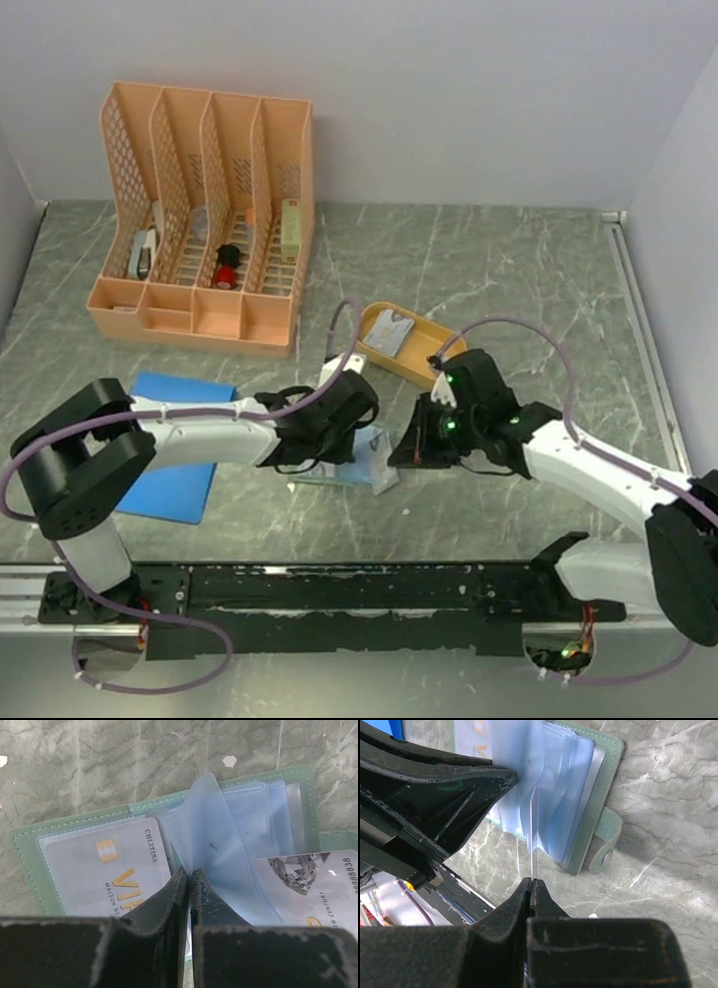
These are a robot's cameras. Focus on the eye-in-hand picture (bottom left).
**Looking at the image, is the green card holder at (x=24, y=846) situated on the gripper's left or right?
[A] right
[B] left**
B

